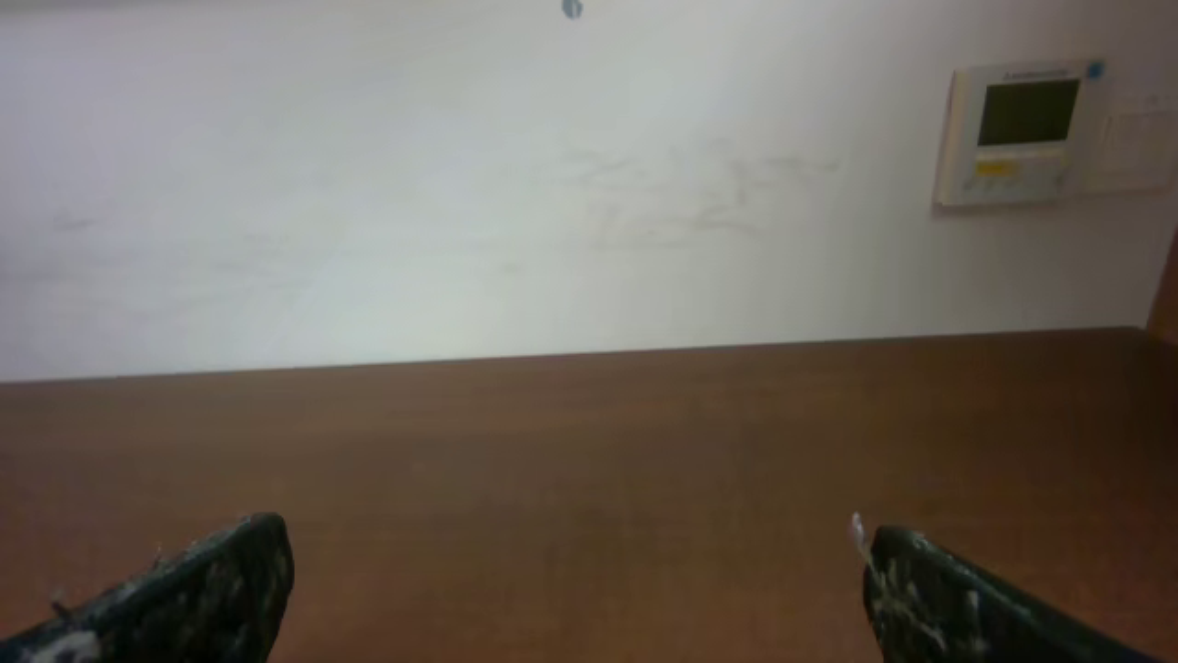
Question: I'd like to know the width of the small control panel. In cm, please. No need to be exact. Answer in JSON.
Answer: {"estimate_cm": 14}

